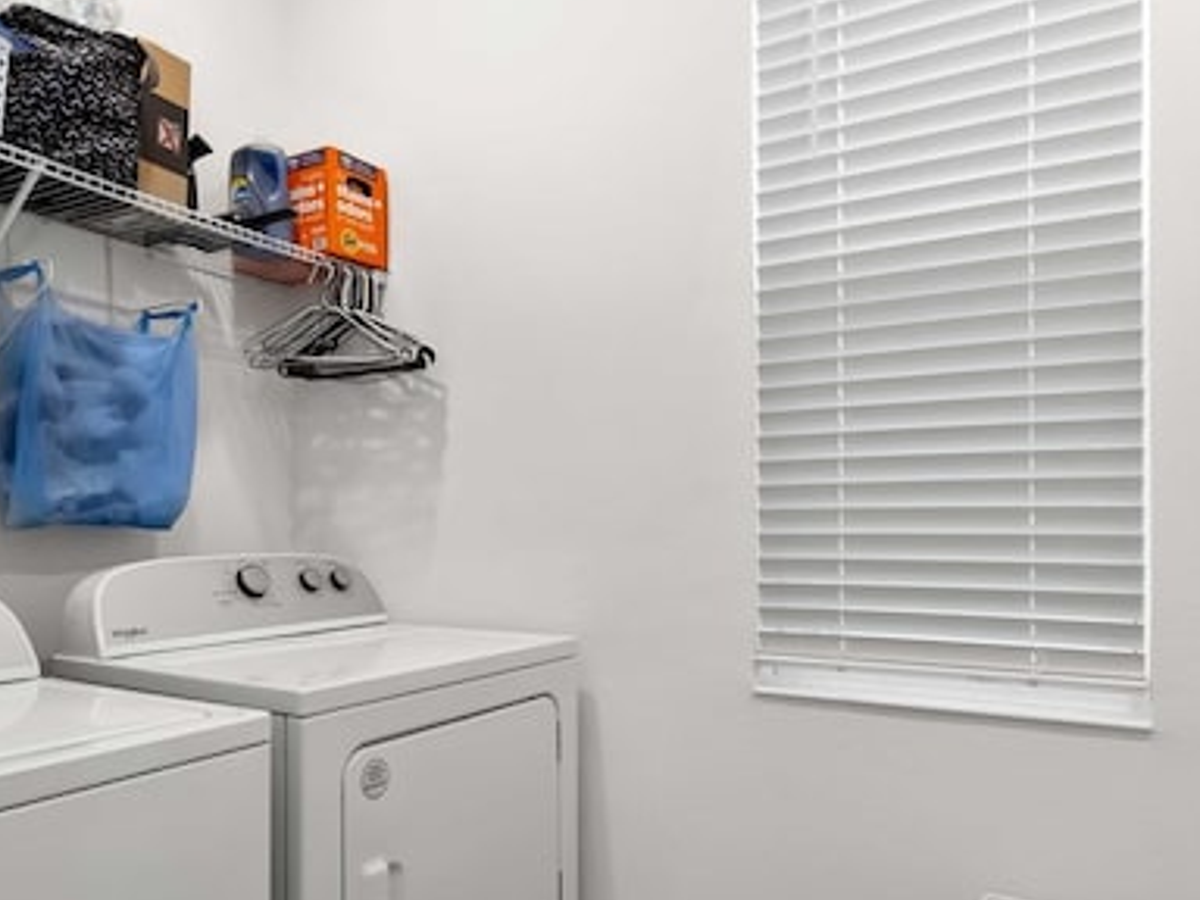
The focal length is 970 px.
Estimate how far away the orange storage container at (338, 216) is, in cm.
208.6
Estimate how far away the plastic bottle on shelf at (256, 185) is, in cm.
207.6
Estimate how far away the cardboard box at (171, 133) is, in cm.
185.4
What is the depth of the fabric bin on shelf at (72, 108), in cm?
164.5
